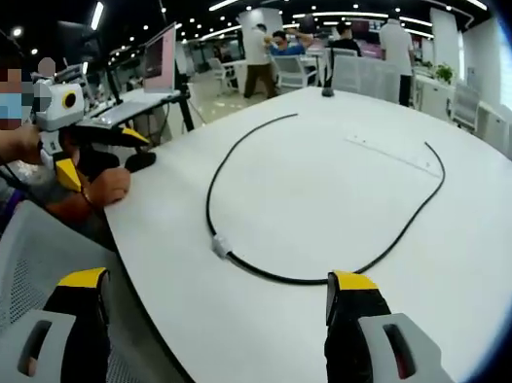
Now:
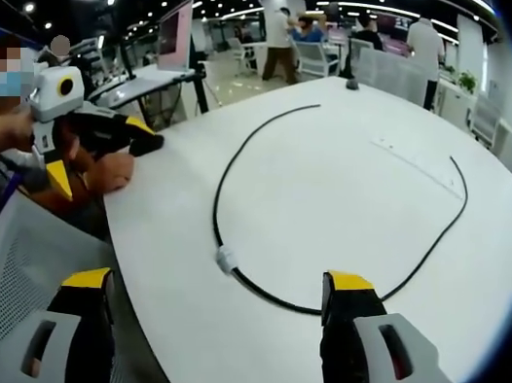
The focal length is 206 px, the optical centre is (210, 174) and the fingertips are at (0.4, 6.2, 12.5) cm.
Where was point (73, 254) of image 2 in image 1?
[80, 258]
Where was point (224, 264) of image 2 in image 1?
[220, 250]
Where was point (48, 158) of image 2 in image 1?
[57, 157]
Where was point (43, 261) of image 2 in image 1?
[53, 263]
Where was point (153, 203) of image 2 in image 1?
[151, 210]
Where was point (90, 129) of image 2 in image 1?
[89, 142]
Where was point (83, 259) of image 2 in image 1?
[90, 263]
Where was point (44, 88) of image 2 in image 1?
[51, 101]
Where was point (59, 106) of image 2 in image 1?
[64, 117]
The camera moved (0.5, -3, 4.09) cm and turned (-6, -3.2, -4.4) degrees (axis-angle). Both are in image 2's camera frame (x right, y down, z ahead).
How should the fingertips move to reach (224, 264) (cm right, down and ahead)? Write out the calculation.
Same point in image 1: (220, 250)
Lens distortion: small
With the camera's turn undone = (220, 250) rotated by (6, 3.2, 4.4) degrees = (226, 228)
Parallax in y = 228 - 264 = -36 px
Pixels from centre = 228 - 174 = 54 px
Depth = (focal length * move down - pixels from centre * move ahead) / parallax = (206 * (-3) - 54 * 4.09) / (-36) = (-618 - 220.86) / (-36) = -838.86 / (-36) = 23.3 cm
Right of the camera: about 1.8 cm
Down from the camera: about 11.0 cm
From the fingertips = (right, down, depth) - fingertips = (1.8, 11.0, 23.3) - (0.4, 6.2, 12.5) = (1.4, 4.8, 10.8) cm
Between the fingers? no
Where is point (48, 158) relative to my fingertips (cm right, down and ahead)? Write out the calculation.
Same point in image 1: (57, 157)
Lens distortion: too large to triangulate
Estimated depth: about 17.0 cm
Right of the camera: about -17.4 cm
Down from the camera: about -1.7 cm
From the fingertips = (right, down, depth) - fingertips = (-17.4, -1.7, 17.0) - (0.4, 6.2, 12.5) = (-17.8, -7.9, 4.5) cm
Between the fingers? no
